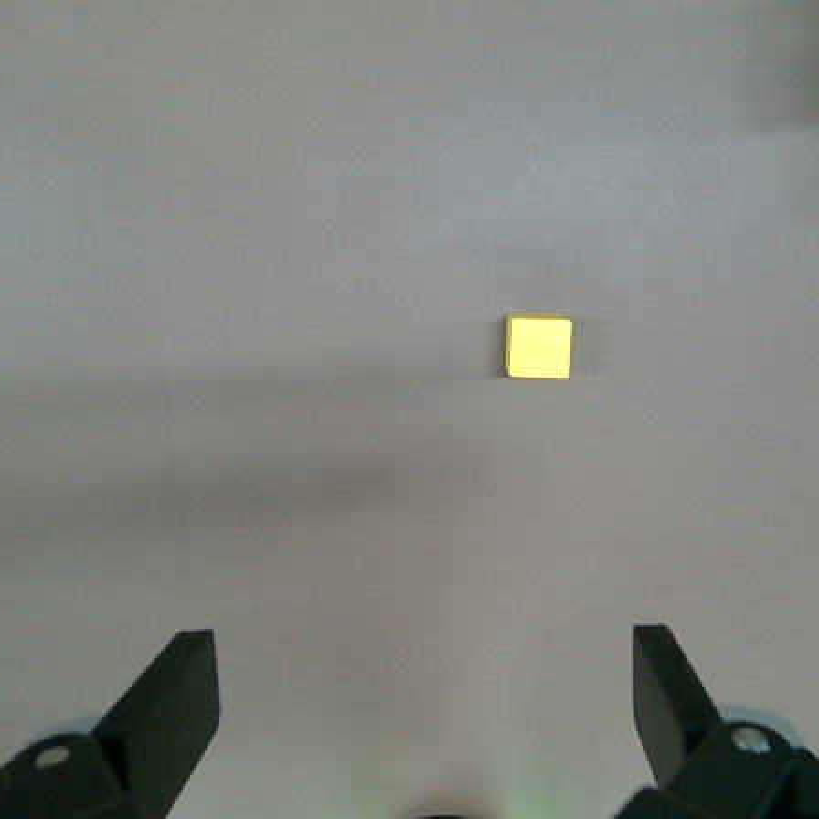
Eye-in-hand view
From the wrist cam's point of view, where is the yellow block relative to the gripper's aim, horizontally and vertically?
A: right 6.9 cm, up 3.9 cm B: left 6.9 cm, up 3.9 cm C: left 6.9 cm, down 3.9 cm D: right 6.9 cm, down 3.9 cm
=> A: right 6.9 cm, up 3.9 cm
Tell me whether the jaws would still fall short of the yellow block once pushed 80 cm along their axis.
A: No B: Yes
=> A: No
